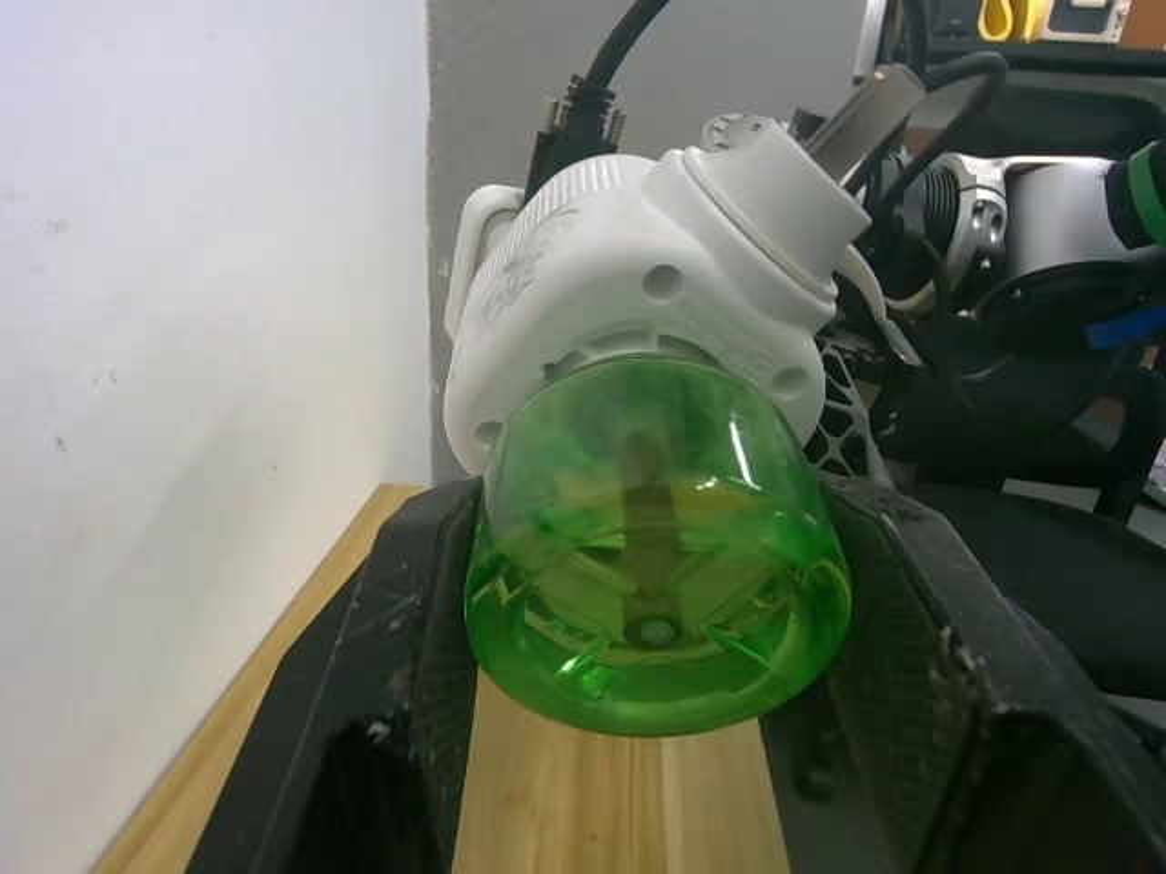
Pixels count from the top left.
i need the depth for the glossy translucent green liquid bottle -> Maybe 7.7 cm.
How wide does the hand have to open to take the glossy translucent green liquid bottle? -> The glossy translucent green liquid bottle: about 3.9 cm.
